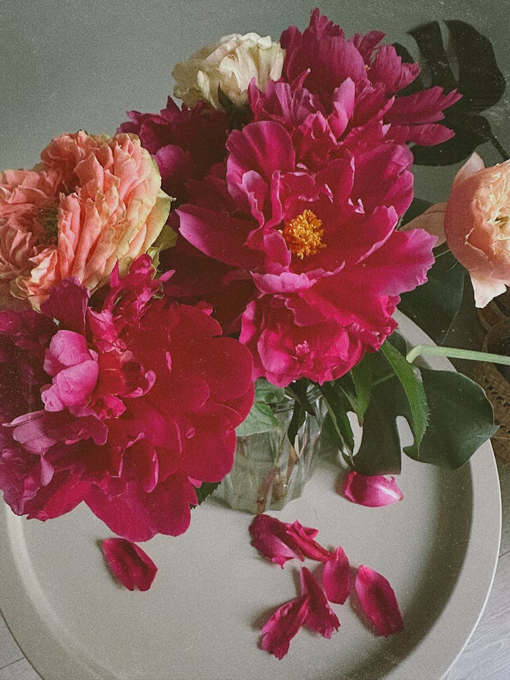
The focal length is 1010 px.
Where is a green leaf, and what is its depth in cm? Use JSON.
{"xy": [409, 390], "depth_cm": 73.5}
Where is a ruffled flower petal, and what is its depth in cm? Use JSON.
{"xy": [285, 540], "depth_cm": 98.8}
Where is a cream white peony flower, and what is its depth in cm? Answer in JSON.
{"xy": [228, 69], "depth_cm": 65.4}
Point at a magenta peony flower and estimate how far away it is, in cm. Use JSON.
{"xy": [305, 251], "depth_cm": 66.6}
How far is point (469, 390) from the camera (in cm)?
80.5
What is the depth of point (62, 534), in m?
0.993
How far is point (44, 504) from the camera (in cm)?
62.6
